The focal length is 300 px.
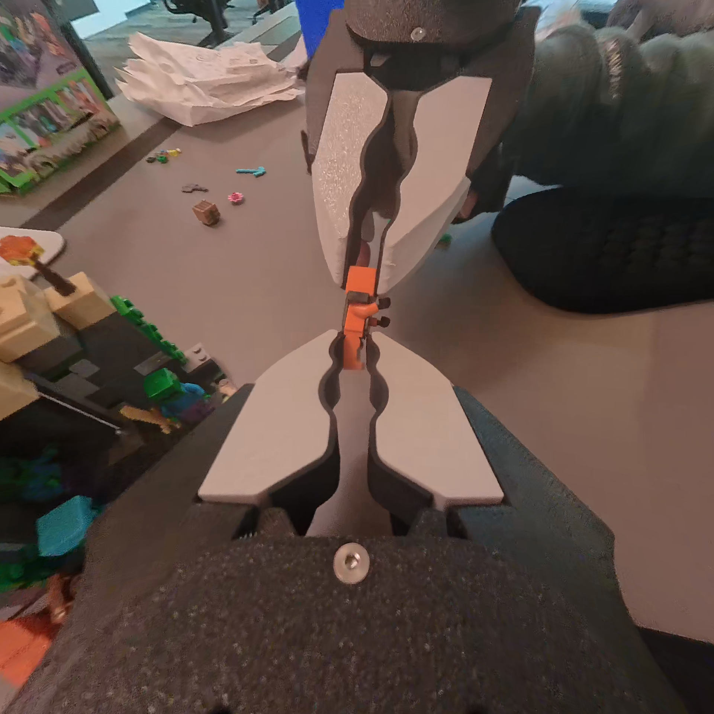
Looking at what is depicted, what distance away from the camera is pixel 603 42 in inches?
6.97

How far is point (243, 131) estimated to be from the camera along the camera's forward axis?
0.397 meters

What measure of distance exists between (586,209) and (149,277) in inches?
14.23

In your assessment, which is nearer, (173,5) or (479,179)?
(479,179)

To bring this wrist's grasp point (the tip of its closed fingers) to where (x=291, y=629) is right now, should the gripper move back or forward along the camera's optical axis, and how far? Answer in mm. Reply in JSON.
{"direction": "back", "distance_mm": 102}

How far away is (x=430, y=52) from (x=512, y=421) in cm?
18.0

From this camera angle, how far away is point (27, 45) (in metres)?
0.331

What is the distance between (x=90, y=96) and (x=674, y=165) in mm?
634

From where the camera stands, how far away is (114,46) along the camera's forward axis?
10.651ft

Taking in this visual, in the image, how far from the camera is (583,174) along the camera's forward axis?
220 millimetres

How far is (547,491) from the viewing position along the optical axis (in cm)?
6.5

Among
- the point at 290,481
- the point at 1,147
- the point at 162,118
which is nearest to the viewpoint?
the point at 290,481

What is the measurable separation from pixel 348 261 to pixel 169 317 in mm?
174

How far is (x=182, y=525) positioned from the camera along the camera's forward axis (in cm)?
5.7

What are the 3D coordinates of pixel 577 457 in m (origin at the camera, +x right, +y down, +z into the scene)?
(0.117, 0.054, 0.159)

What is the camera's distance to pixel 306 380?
0.095 m

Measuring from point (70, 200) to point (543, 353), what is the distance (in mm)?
486

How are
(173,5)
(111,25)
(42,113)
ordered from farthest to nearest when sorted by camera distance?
(111,25) → (173,5) → (42,113)

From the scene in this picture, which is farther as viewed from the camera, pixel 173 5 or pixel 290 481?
pixel 173 5

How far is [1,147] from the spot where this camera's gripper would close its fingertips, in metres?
0.467

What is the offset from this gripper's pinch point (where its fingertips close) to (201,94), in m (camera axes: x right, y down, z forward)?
(-0.184, -0.303, 0.212)

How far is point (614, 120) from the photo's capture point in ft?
0.626

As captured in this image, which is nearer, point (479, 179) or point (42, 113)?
point (479, 179)

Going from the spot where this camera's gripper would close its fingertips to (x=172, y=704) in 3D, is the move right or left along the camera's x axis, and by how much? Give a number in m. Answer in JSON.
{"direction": "left", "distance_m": 0.021}

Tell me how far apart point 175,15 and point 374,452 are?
19.107 feet

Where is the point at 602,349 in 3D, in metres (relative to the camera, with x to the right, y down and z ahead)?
(0.158, -0.005, 0.193)

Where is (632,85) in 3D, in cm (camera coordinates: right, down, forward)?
(16.7, -16.4, 18.1)
